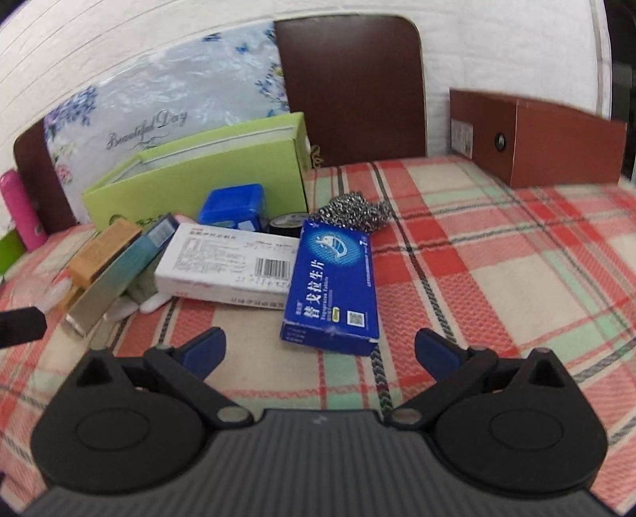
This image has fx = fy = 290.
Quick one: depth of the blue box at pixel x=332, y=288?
Estimated at 18.1 cm.
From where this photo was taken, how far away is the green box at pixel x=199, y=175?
26.8 cm from the camera.
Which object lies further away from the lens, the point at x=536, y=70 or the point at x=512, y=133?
The point at x=536, y=70 is deeper.
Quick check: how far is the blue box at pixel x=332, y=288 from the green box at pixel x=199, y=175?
approx 18.3 cm
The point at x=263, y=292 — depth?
The point at x=263, y=292 sits about 19.8 cm away.
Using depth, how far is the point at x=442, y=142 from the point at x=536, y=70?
Looks like 27.3 cm.
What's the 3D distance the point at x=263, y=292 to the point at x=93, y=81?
Roughly 51.6 cm in a straight line.
